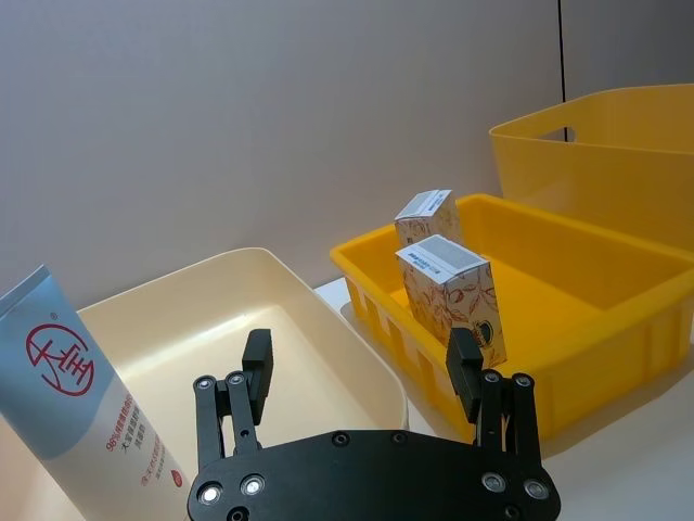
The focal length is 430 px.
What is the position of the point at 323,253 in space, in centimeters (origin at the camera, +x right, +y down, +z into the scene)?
(-2.7, -1.1, 51.1)

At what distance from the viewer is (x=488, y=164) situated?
556 millimetres

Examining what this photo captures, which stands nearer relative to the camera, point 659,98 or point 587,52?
point 659,98

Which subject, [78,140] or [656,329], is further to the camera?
[78,140]

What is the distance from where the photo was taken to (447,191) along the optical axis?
15.00 inches

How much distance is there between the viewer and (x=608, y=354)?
9.35 inches

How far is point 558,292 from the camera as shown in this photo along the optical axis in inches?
14.55

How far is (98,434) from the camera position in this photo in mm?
197

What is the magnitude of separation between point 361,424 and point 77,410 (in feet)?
0.587

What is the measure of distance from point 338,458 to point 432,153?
1.491 ft

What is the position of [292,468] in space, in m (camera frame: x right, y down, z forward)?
(-0.015, 0.058, 0.119)

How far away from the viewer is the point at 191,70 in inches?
15.68

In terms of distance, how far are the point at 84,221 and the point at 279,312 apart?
21.0 cm

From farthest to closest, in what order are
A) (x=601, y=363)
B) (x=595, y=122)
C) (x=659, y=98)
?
(x=595, y=122) > (x=659, y=98) > (x=601, y=363)

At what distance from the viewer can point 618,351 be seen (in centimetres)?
24.0

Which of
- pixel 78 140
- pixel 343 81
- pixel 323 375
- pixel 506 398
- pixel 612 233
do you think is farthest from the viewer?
pixel 343 81

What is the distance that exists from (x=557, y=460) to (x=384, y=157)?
357 millimetres

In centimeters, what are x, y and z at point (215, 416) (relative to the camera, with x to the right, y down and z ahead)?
(-4.5, 5.3, 14.8)

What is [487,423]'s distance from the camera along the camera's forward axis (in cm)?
14.5

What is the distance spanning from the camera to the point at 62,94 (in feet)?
1.210

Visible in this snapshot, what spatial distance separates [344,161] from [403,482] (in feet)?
1.338

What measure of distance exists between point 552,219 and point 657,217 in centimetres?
7.5
